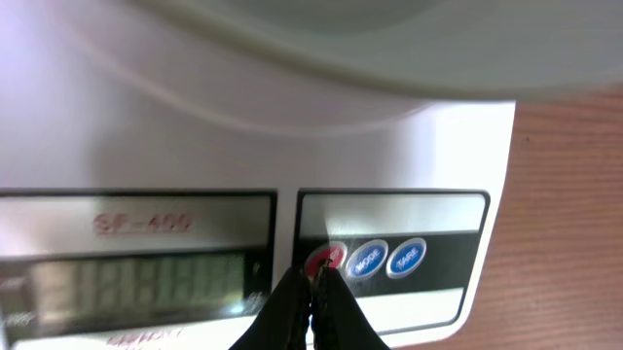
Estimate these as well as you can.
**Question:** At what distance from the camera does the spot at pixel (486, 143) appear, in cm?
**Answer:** ~10.3 cm

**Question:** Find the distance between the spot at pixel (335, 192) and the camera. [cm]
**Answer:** ~9.3 cm

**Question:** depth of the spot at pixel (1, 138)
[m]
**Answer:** ~0.069 m

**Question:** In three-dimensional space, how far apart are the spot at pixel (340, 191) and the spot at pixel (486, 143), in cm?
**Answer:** ~5.2 cm

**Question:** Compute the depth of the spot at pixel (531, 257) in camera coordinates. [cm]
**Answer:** ~14.7 cm

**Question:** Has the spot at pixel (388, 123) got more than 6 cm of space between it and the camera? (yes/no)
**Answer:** Yes

